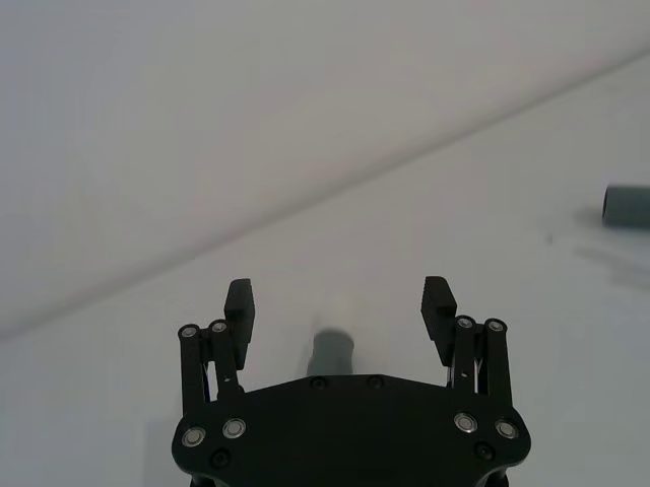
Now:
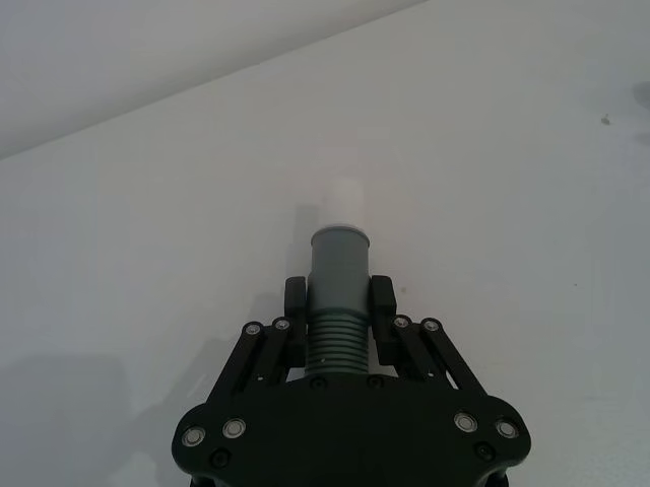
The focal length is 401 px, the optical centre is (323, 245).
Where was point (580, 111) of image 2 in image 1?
[534, 232]
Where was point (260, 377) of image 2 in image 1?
on the gripper
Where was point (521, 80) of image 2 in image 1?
[489, 211]
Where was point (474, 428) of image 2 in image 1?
on the gripper
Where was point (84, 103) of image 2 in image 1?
[172, 251]
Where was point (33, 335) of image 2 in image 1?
[127, 416]
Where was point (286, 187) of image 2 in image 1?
[306, 304]
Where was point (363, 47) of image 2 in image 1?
[370, 194]
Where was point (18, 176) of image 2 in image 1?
[125, 304]
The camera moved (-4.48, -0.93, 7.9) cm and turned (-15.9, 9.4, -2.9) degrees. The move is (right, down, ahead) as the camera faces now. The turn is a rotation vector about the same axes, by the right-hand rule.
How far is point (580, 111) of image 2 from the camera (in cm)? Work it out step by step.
In image 1: (534, 232)
Lens distortion: small
Corrected for the turn = (534, 232) rotated by (15.9, -9.4, 2.9) degrees = (466, 131)
Shift in x = 466 - 580 = -114 px
Pixels from centre = 466 - 323 = 143 px
Depth = (focal length * move right - pixels from centre * move ahead) / shift = (401 * (-4.48) - 143 * 7.9) / (-114) = (-1796.48 - 1129.7) / (-114) = -2926.18 / (-114) = 25.7 cm
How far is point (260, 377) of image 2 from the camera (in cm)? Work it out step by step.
In image 1: it moves with the camera, so can't triangulate
Estimated depth ≈ 12.3 cm
